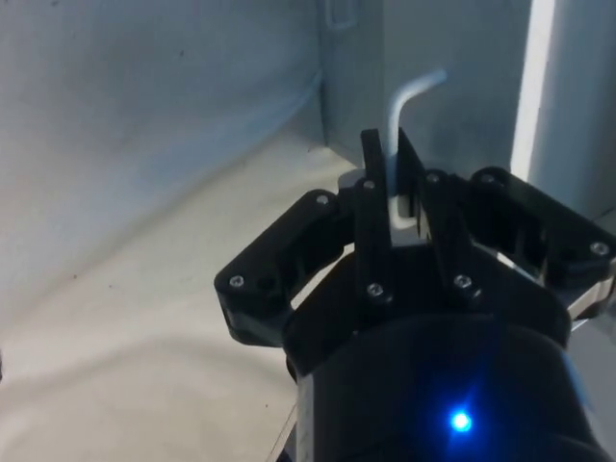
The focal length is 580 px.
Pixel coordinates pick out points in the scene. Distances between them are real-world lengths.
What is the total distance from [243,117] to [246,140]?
22 mm

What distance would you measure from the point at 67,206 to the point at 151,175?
7.2cm

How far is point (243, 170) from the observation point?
560mm

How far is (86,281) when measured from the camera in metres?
0.524

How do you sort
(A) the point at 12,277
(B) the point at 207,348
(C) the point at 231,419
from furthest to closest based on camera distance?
(C) the point at 231,419, (B) the point at 207,348, (A) the point at 12,277

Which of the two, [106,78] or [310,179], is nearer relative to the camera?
[106,78]

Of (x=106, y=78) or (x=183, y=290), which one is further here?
(x=183, y=290)

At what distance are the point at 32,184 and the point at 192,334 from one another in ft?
0.797

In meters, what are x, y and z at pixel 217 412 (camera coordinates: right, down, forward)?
(-0.114, 0.210, 0.720)

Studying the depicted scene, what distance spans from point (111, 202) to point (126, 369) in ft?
0.640

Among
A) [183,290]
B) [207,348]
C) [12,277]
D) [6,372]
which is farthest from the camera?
[207,348]

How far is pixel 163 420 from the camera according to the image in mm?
673

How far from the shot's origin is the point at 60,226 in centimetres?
48.5

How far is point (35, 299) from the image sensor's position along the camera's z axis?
0.505 meters

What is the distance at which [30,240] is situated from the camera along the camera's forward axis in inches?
18.77

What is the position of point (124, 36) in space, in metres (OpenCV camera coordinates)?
(-0.138, -0.153, 0.439)

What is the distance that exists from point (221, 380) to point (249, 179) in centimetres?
26.2

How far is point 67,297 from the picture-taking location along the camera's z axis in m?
0.523

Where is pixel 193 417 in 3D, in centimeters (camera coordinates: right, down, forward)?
(-13.9, 21.0, 70.1)

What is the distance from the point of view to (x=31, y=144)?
1.446ft

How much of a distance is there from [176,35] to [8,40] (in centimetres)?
12.0

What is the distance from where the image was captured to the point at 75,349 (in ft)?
1.821

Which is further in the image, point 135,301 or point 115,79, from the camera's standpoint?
point 135,301
